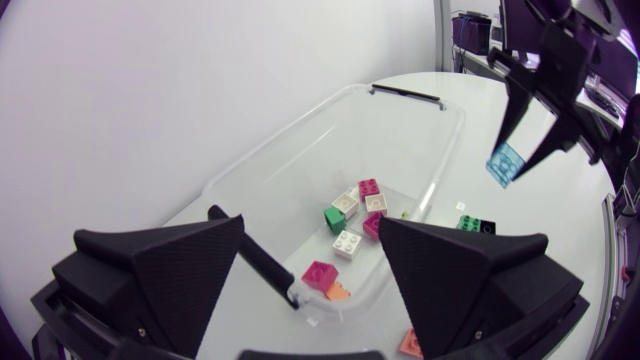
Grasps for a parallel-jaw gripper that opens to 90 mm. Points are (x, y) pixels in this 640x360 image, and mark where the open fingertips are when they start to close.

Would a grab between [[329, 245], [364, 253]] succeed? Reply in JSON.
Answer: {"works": true}

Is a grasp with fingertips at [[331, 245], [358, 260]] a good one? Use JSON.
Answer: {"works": true}

